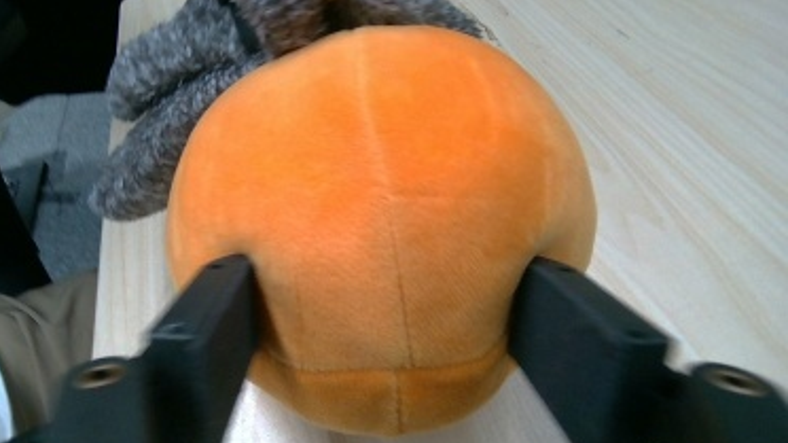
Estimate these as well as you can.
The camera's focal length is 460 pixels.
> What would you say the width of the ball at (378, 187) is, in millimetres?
74 mm wide.
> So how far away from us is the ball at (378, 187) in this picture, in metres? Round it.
The camera is 0.08 m from the ball at (378, 187).
